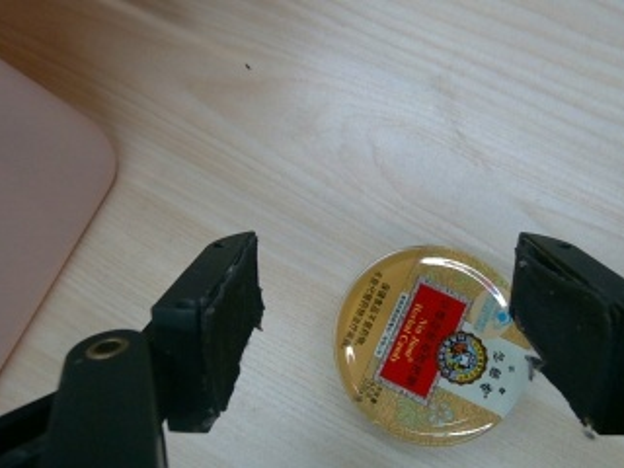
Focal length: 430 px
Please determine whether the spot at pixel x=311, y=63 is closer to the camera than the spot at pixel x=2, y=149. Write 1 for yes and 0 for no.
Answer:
0
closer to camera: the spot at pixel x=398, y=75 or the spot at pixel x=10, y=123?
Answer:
The spot at pixel x=10, y=123 is nearer the lens.
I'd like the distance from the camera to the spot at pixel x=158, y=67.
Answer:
Roughly 206 millimetres.
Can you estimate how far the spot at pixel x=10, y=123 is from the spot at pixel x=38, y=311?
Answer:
Around 91 millimetres, point to point.
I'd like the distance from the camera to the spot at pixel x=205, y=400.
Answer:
Somewhere near 72 millimetres.
